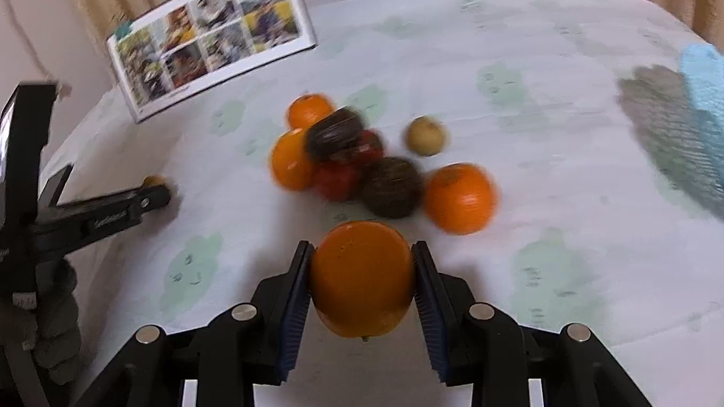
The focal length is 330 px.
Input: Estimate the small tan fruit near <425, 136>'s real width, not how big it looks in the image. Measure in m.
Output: Probably around 0.028 m.
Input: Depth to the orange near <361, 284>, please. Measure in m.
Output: The depth is 0.098 m.
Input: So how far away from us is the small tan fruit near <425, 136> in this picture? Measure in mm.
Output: Its depth is about 211 mm.
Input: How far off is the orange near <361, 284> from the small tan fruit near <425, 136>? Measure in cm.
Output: My estimate is 13.4 cm.
